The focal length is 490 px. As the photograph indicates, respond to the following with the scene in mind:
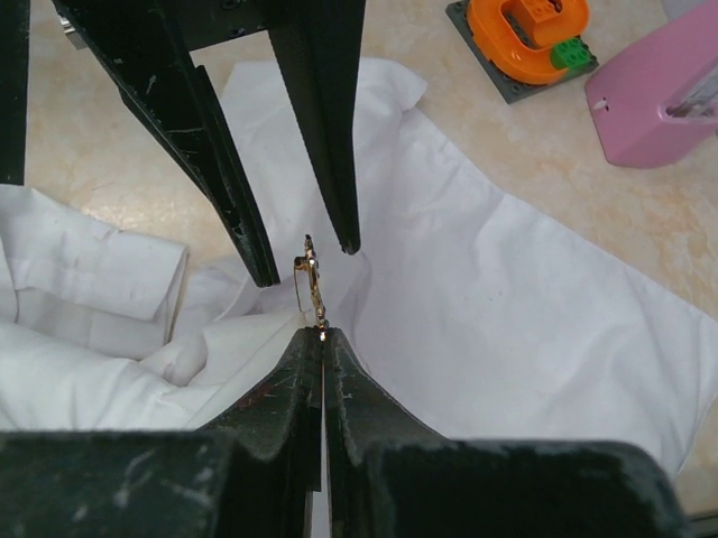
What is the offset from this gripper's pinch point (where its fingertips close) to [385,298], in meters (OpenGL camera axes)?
(0.033, -0.003, -0.257)

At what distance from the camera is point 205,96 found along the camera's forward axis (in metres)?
0.110

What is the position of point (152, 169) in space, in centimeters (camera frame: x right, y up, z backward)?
(-17.5, 8.4, -40.0)

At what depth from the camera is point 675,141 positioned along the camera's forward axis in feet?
1.612

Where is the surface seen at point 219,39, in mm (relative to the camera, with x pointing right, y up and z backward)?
(-45, 73, -152)

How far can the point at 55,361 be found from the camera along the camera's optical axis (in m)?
0.226

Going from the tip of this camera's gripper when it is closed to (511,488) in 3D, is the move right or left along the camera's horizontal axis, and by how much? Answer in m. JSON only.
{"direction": "right", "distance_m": 0.021}

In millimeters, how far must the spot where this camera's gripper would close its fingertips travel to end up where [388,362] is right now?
251

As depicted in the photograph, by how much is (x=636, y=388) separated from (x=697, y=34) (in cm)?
30.5

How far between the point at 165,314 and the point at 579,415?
0.336m

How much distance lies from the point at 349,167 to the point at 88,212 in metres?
0.327

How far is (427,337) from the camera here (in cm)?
40.3

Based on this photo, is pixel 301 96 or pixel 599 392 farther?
pixel 599 392

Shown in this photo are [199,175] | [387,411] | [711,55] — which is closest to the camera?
[387,411]

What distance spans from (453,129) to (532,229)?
12.4cm

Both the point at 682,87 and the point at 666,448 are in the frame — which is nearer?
the point at 666,448

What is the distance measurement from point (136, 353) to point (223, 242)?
0.109 meters

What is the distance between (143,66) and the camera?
0.325 feet

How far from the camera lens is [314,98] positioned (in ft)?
0.388

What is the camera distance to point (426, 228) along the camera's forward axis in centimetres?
43.6

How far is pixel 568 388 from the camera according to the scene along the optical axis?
0.410 meters

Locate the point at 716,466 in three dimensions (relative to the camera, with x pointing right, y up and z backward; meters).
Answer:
(0.313, -0.174, -0.436)

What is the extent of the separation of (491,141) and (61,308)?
41.0cm

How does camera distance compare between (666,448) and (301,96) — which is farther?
(666,448)

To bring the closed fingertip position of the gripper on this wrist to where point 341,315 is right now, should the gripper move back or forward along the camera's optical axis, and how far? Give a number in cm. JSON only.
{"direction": "forward", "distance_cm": 23.7}

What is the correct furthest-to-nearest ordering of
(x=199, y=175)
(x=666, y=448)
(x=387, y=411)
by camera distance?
(x=666, y=448) > (x=199, y=175) > (x=387, y=411)

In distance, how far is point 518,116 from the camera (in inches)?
19.97
